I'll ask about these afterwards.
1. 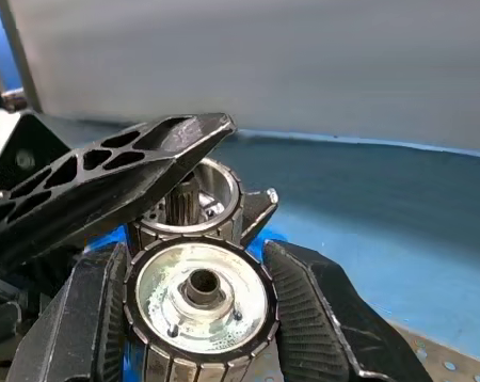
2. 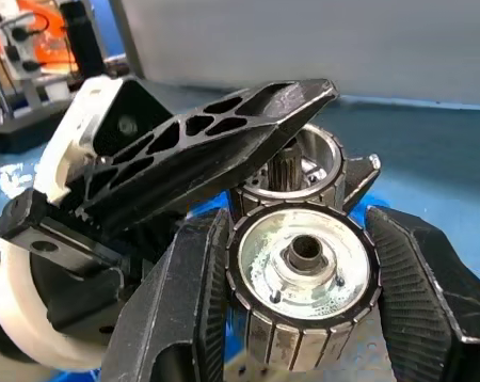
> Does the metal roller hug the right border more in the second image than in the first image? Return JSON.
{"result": "yes"}
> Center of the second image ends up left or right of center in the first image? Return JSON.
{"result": "left"}
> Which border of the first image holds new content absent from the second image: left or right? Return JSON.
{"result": "right"}
